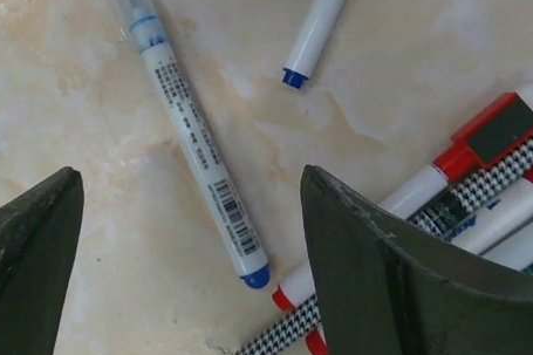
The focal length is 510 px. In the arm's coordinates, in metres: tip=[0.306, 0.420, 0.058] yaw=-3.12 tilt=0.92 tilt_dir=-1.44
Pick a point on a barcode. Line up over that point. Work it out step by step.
Barcode: at (224, 191)
Where the gripper would land: (205, 172)
Error right in the picture: about 0.007 m
Error up in the picture: about -0.007 m
Picture right, in the arm's axes = (cos(yaw), sin(yaw)) = (cos(-3.12), sin(-3.12)) = (-1.000, -0.022)
Picture up, in the arm's axes = (-sin(yaw), cos(yaw)) = (0.022, -1.000)
Move = error right * picture right + error up * picture up = 0.007 * (-1.000, -0.022) + (-0.007) * (0.022, -1.000) = (-0.007, 0.007) m
Goal = tip + move = (0.306, 0.420) + (-0.007, 0.007) = (0.299, 0.427) m
Length of the move = sqrt((-0.007)^2 + 0.007^2) = 0.010 m
Lined up already (within 0.02 m)? 0.010 < 0.02, so yes
